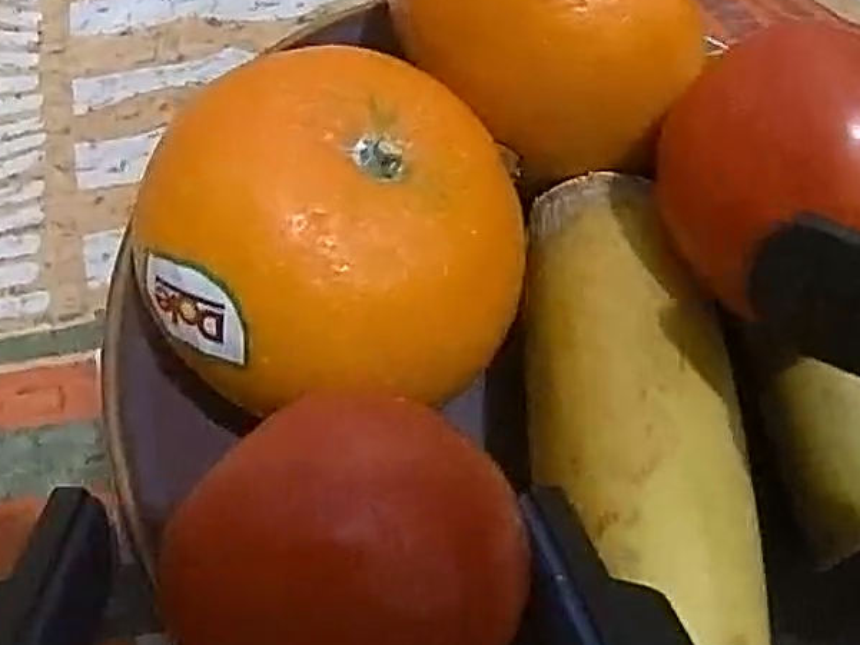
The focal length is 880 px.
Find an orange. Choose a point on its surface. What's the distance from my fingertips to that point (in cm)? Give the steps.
Where the fingertips would meet: pixel (312, 512), depth ≈ 13.1 cm
Orange: pixel (329, 229), depth ≈ 12.0 cm
Ahead = object depth - fingertip depth = 12.0 - 13.1 = -1.1 cm
Right of the fingertips ≈ 0.2 cm
Down from the fingertips ≈ -4.2 cm
Distance = √(ahead² + right² + down²) = √((-1.1)² + 0.2² + (-4.2)²) = 4.3 cm
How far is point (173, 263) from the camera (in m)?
0.123
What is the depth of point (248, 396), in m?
0.129
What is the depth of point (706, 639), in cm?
10.3
